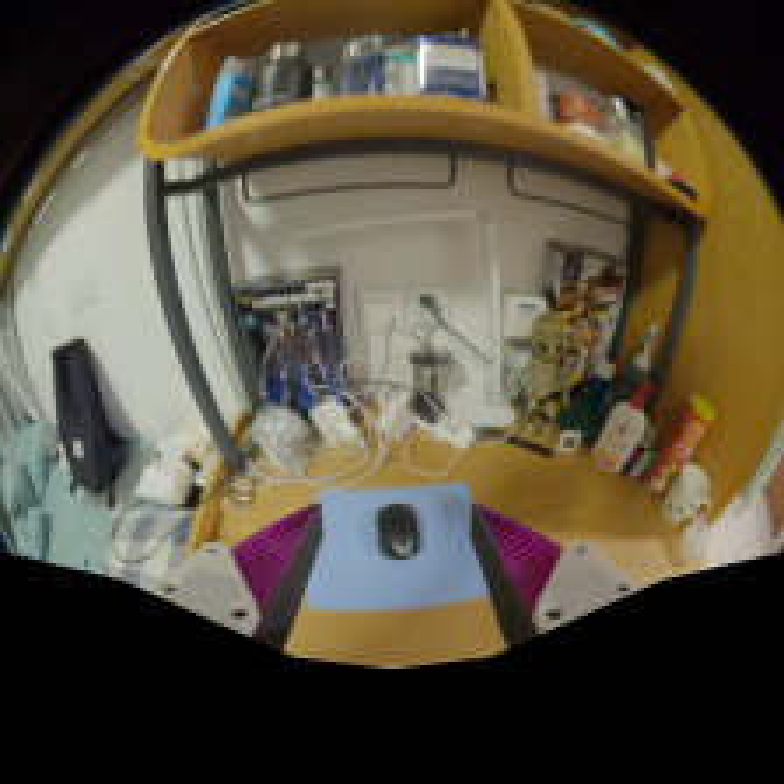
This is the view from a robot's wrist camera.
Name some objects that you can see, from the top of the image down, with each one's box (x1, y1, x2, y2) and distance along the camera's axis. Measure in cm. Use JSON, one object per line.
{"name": "gold robot figurine", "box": [514, 315, 584, 427], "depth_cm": 55.4}
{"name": "metal cup", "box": [410, 346, 452, 410], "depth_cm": 57.7}
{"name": "white power adapter", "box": [378, 388, 416, 441], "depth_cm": 55.2}
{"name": "white power adapter", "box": [308, 399, 364, 452], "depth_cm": 56.7}
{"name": "blue mouse pad", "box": [308, 483, 490, 609], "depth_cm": 38.5}
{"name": "black computer mouse", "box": [378, 504, 420, 560], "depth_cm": 40.0}

